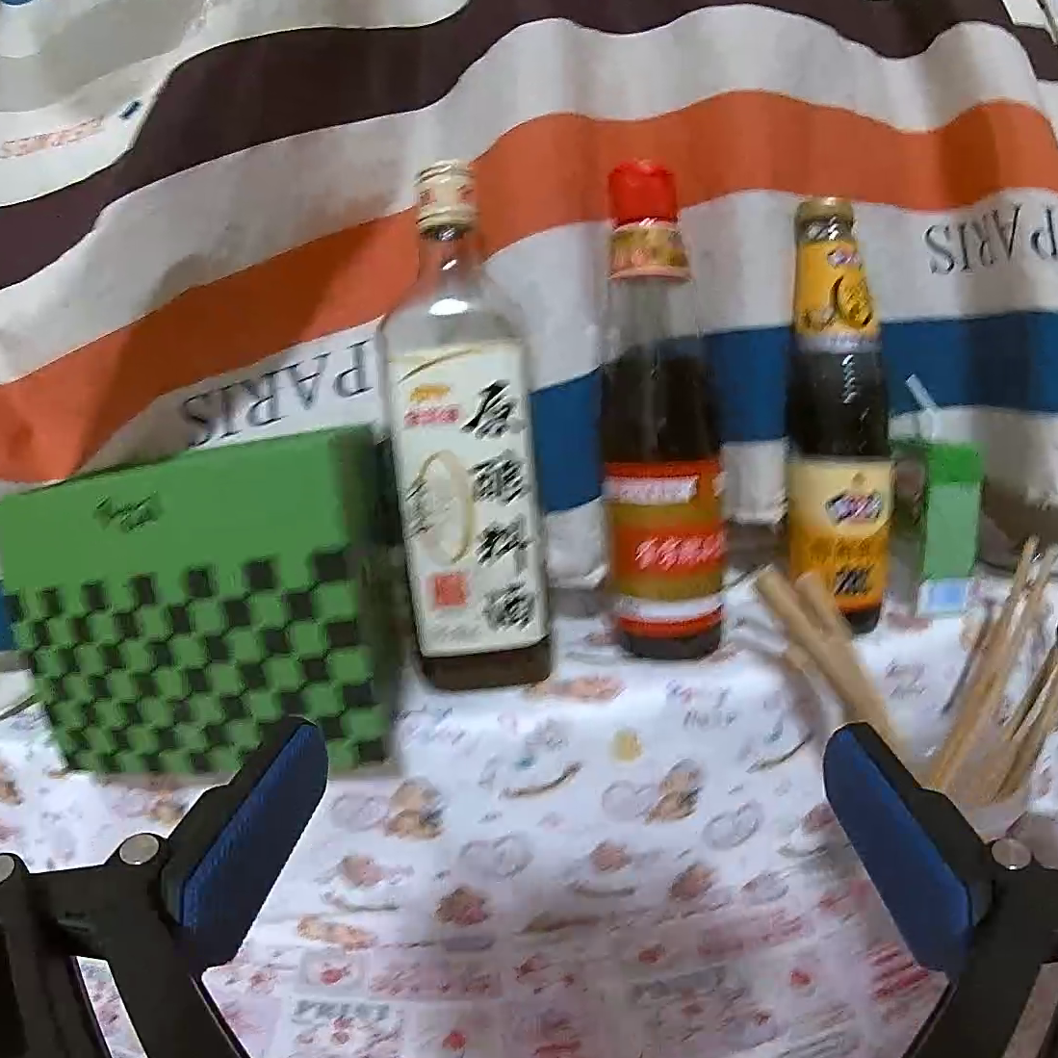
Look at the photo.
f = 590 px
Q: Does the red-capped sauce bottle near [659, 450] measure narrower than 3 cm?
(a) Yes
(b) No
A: (b)
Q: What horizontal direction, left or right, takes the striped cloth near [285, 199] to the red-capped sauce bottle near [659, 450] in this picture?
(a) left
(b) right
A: (b)
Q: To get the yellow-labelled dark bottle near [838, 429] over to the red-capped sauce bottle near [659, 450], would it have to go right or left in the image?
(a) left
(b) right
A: (a)
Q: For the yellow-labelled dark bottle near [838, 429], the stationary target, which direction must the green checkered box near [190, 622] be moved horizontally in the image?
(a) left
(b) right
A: (b)
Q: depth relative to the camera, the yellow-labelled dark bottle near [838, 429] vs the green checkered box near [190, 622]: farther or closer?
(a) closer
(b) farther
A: (b)
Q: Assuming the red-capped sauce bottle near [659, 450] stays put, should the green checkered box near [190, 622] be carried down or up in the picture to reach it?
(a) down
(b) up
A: (b)
